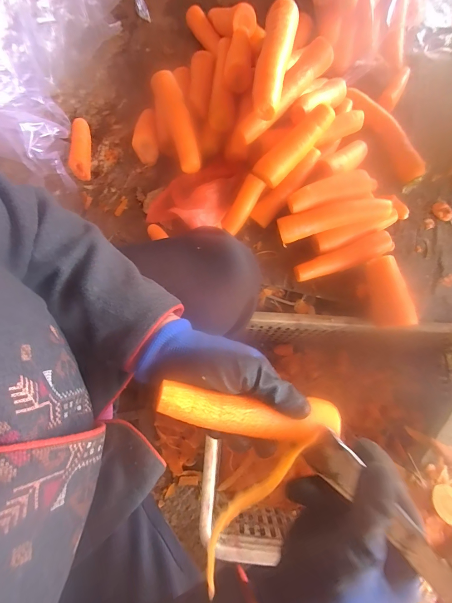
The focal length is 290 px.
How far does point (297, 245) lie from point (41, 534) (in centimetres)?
45.3

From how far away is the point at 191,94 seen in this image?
1.693 ft

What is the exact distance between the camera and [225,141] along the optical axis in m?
0.510

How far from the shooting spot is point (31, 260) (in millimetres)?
247

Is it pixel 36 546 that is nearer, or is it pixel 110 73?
pixel 36 546

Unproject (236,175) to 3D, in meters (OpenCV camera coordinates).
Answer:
(0.018, -0.219, 0.506)

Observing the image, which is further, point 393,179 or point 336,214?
point 393,179

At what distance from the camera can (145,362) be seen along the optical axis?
251mm

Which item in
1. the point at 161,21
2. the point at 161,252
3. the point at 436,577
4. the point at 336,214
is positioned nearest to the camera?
the point at 436,577

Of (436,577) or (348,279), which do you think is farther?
(348,279)

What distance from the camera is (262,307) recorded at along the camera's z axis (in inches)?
19.65

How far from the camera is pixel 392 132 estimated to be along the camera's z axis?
0.519 m

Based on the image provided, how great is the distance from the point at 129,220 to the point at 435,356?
0.708 meters

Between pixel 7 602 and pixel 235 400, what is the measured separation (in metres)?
0.170

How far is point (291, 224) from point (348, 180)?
0.353ft

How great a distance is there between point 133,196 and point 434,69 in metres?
0.649

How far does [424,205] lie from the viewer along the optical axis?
520 mm

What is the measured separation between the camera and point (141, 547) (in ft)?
1.104

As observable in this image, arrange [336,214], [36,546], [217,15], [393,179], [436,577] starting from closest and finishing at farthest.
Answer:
[36,546]
[436,577]
[336,214]
[393,179]
[217,15]

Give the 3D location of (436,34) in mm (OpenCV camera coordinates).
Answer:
(432, -548, 598)

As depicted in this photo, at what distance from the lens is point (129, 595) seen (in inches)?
11.70

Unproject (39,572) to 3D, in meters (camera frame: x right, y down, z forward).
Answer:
(-0.106, 0.155, 0.167)

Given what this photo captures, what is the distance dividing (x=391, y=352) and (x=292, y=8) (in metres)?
0.687
